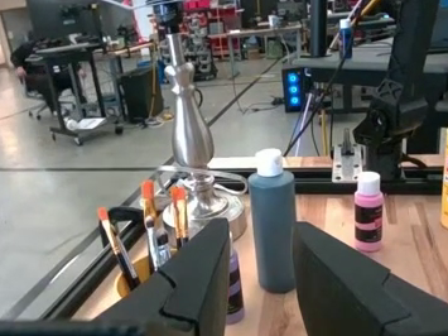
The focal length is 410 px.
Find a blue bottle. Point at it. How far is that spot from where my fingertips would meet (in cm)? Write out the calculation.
Where the fingertips would meet: at (261, 237), depth ≈ 11.0 cm
Blue bottle: at (271, 182), depth ≈ 42.2 cm
Forward = object depth - fingertip depth = 42.2 - 11.0 = 31.2 cm
Right of the fingertips ≈ 4.0 cm
Down from the fingertips ≈ -0.2 cm
Total distance = √(forward² + right² + down²) = √(31.2² + 4.0² + (-0.2)²) = 31.5 cm
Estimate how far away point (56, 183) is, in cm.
323.8
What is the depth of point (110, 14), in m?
4.629
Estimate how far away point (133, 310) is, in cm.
6.1
